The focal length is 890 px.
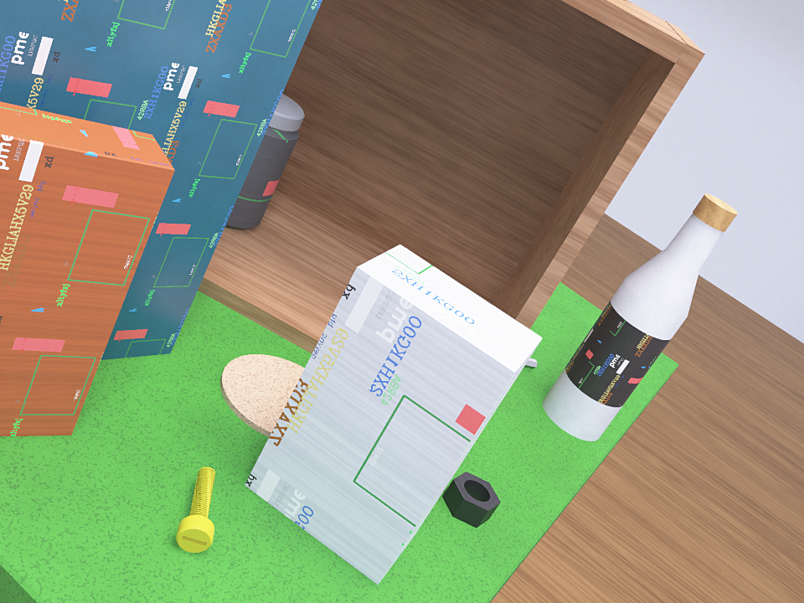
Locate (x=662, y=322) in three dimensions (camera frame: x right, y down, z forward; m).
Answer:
(0.213, 0.017, 0.728)

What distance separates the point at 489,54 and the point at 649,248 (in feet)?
14.212

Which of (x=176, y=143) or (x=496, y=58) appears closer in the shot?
(x=176, y=143)

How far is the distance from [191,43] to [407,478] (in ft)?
0.850

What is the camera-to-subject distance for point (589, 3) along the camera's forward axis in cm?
56.1

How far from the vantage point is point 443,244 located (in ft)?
2.820

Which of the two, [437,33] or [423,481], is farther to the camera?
[437,33]

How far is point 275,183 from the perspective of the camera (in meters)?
0.775

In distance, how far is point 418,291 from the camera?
18.66 inches

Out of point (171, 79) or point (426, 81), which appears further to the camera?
point (426, 81)

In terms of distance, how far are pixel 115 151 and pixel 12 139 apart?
4.8 centimetres

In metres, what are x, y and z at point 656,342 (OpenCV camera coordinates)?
(0.211, 0.034, 0.738)

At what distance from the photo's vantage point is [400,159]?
83.8cm

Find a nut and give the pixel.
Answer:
[471,499]

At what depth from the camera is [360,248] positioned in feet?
2.869

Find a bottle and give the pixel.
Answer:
(635, 327)

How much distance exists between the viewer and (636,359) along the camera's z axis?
0.744 m

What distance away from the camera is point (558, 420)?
78.2 cm

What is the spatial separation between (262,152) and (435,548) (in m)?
0.358
